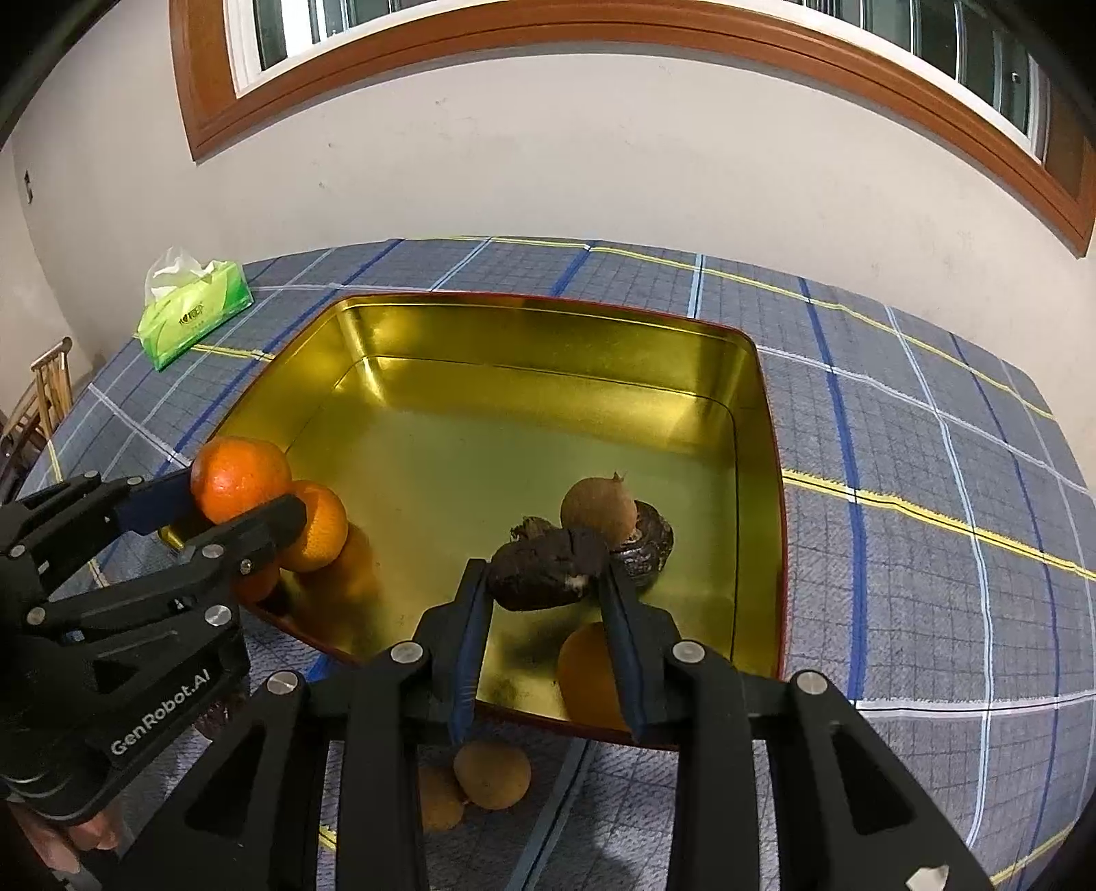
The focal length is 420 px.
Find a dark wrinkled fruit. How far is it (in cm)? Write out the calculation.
Location: (546, 570)
Opposite edges: (487, 579), (608, 557)
Span in the image = √((608 − 487)² + (579 − 557)²) = 123 px
True span ≈ 3.4 cm
Distance = focal length × true span / span in the image = 420 × 3.4 / 123 = 11.6 cm
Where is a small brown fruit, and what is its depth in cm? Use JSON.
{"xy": [492, 772], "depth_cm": 10.1}
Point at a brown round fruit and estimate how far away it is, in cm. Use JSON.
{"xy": [439, 793], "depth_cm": 9.6}
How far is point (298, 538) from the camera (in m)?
0.136
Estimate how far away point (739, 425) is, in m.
0.194
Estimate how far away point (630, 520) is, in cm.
13.9
